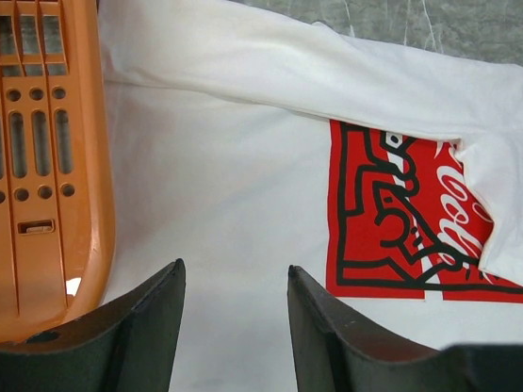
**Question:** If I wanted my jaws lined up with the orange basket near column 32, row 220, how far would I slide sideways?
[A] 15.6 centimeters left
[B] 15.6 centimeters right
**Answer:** [A] 15.6 centimeters left

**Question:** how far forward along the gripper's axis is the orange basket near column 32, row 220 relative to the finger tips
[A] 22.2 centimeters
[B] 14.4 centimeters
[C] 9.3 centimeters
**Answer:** [C] 9.3 centimeters

